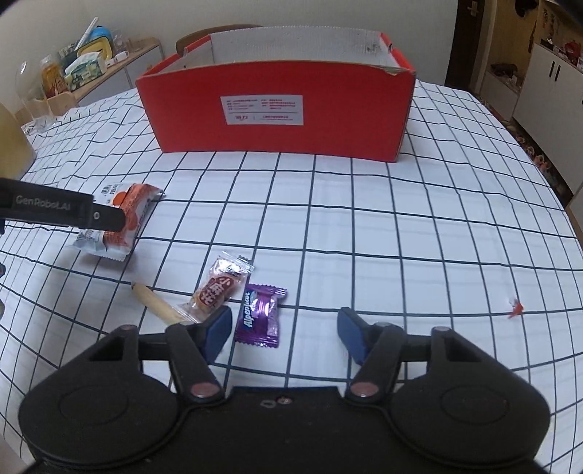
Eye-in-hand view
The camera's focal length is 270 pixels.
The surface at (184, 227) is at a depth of 22.8 centimetres.
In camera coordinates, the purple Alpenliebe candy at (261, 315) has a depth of 17.1 centimetres.
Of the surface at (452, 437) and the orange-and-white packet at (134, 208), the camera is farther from the orange-and-white packet at (134, 208).
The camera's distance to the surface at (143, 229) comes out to 23.0 centimetres.
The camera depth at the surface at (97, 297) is 19.1 centimetres.
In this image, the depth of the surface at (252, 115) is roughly 24.0 centimetres.
